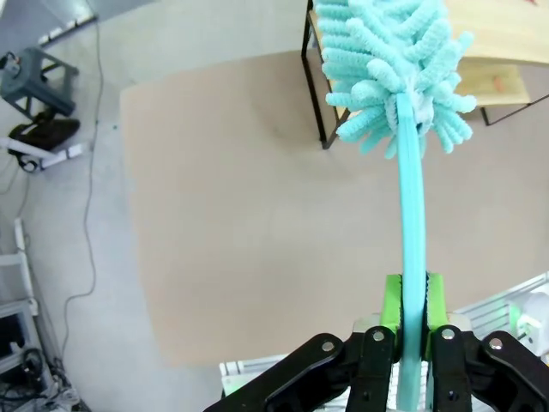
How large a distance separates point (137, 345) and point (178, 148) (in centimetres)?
140.2

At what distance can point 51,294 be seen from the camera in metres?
1.513

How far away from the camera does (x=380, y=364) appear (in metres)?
0.088

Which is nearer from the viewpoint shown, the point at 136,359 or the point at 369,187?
the point at 369,187

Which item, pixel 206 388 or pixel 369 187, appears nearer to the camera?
pixel 369 187

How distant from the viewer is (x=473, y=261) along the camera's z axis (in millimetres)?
599

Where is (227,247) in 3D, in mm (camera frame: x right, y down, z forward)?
(-102, 50, 583)

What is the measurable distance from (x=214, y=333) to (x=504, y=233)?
0.697 m

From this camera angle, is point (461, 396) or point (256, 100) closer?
point (461, 396)

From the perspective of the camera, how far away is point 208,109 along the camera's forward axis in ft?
1.935

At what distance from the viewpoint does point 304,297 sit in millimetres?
584

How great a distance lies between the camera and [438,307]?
109 mm

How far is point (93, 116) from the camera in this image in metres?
1.532

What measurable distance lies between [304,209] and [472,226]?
0.384 m

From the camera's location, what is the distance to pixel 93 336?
151.8cm

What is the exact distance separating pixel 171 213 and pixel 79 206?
4.412 feet

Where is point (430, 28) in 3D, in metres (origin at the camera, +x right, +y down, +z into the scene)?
(0.072, -0.093, 0.117)

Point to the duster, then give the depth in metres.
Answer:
(402, 60), 0.122 metres
